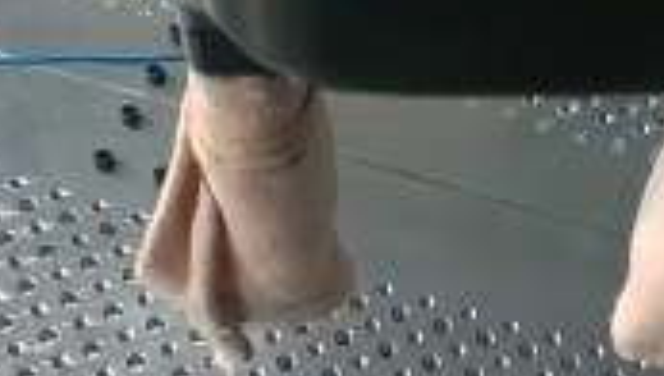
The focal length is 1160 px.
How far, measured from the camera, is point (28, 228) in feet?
1.788

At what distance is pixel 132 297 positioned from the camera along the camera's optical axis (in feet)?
1.719

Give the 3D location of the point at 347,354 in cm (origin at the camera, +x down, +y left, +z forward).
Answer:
(7.3, -0.7, 51.0)

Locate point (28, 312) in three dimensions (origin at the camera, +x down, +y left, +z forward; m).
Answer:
(0.054, 0.131, 0.518)

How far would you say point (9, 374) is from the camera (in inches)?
19.67

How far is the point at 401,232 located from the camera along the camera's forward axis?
55.1cm

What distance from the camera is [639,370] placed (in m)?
0.510

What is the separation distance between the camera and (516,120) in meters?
0.596

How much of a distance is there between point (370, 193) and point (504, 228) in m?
0.067

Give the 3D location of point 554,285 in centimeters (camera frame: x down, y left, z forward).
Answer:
(4.6, -10.4, 53.6)

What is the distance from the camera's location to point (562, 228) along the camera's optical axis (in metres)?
0.556

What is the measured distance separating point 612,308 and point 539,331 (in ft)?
0.125

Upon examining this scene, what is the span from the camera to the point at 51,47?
24.15 inches

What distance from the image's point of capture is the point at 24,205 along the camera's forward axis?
555 millimetres
